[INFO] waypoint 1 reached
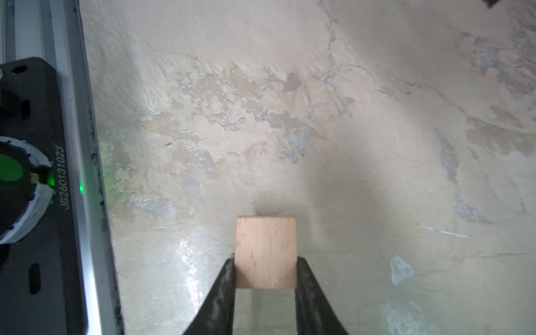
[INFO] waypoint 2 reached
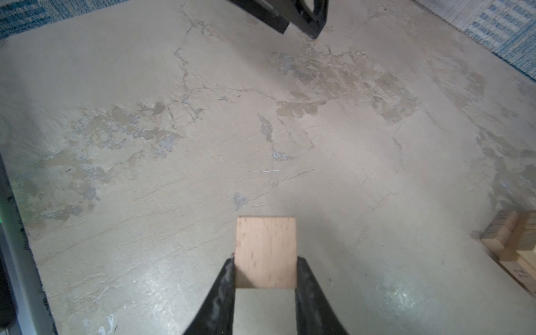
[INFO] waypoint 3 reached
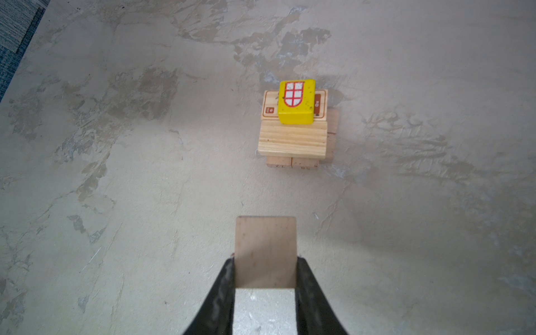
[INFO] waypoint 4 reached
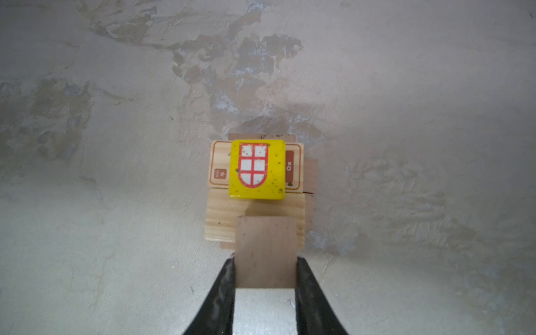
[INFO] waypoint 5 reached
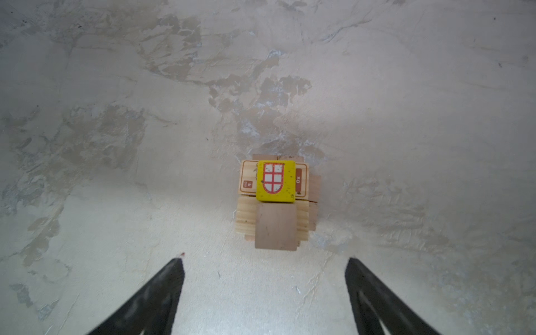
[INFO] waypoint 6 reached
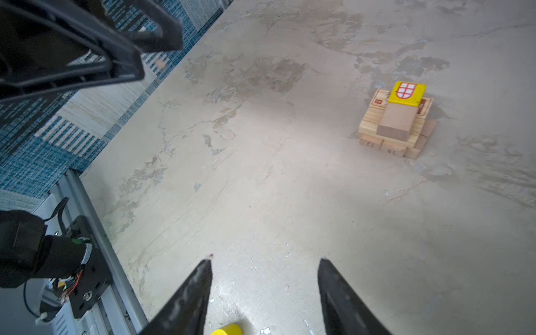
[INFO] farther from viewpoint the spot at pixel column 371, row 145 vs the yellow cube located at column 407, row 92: the spot at pixel column 371, row 145
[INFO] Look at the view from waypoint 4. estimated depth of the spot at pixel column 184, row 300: 15.0 cm
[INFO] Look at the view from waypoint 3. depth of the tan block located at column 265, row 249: 8.9 cm
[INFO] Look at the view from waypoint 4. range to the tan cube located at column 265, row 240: 9.0 cm
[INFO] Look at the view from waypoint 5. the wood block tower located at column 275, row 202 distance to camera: 14.1 cm
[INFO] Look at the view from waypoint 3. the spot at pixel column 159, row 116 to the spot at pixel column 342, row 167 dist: 25.0 cm
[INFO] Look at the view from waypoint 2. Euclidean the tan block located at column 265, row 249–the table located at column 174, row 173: 16.2 cm
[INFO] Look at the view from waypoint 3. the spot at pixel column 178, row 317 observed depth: 19.6 cm
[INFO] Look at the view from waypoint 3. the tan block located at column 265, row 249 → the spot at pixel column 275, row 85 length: 19.6 cm
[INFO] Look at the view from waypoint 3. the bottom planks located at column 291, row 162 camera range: 17.7 cm
